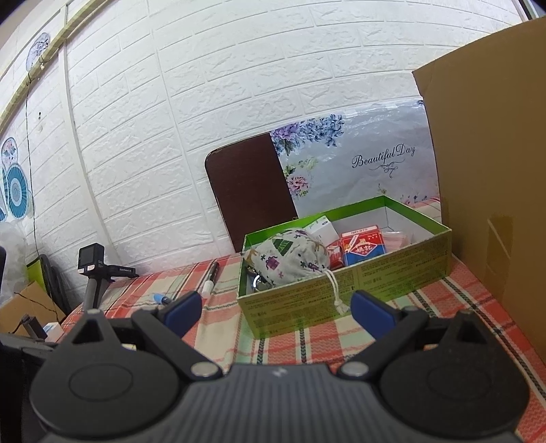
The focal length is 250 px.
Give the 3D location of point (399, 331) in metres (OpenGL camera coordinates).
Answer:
(0.039, -0.032, -0.073)

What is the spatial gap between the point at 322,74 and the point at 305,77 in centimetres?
4.1

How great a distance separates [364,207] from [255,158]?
10.07 inches

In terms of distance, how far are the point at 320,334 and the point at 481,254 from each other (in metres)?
0.218

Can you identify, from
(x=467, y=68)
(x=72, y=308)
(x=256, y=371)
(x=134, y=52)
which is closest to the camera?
(x=256, y=371)

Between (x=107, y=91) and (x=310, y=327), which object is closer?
(x=310, y=327)

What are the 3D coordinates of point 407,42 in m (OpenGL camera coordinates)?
(0.327, 0.494, -0.449)

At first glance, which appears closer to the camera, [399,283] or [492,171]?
[492,171]

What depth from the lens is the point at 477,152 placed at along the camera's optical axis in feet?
0.638

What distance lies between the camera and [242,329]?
1.011 ft

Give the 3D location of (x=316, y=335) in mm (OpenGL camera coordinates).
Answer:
(41, -114, -271)

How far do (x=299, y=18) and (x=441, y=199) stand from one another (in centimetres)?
51.4

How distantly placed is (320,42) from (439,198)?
46.1cm

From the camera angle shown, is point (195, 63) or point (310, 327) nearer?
point (310, 327)

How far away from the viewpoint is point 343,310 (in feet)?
0.845

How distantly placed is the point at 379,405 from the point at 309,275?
0.247m

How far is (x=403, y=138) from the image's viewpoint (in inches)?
20.18

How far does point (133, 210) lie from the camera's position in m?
0.595

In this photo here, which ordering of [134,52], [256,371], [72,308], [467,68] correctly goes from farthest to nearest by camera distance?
1. [72,308]
2. [134,52]
3. [467,68]
4. [256,371]

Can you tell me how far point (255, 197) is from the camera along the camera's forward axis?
0.566 metres

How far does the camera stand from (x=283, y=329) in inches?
11.34

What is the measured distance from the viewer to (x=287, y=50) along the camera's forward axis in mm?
472

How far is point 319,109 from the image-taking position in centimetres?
52.0
